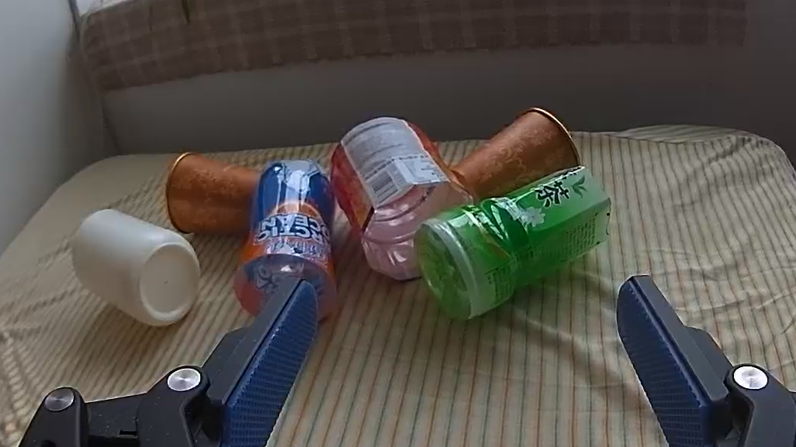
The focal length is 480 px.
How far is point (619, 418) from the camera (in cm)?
21.4
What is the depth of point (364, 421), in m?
0.228
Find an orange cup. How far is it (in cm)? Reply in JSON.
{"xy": [206, 194], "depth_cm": 34.2}
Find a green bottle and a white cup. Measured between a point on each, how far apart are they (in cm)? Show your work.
Green bottle: at (478, 253), depth ≈ 25.9 cm
White cup: at (133, 263), depth ≈ 25.4 cm
Difference across the image ≈ 22.7 cm
Depth difference = 25.9 − 25.4 = 0.5 cm
Distance = √(difference across the image² + depth difference²) = √(22.7² + 0.5²) = 22.7 cm
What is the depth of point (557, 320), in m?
0.280
